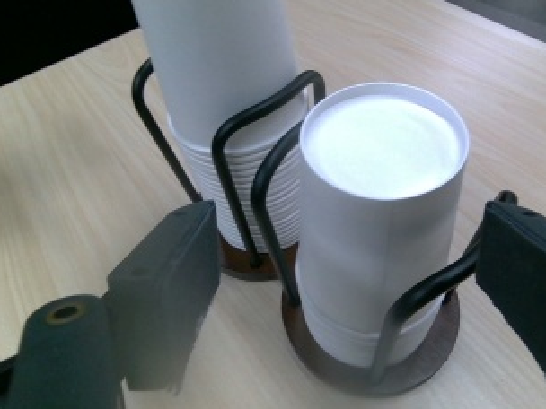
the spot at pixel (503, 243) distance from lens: 83 millimeters.
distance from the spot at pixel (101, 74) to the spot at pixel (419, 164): 425 millimeters.
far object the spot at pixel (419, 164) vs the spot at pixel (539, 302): The spot at pixel (419, 164).
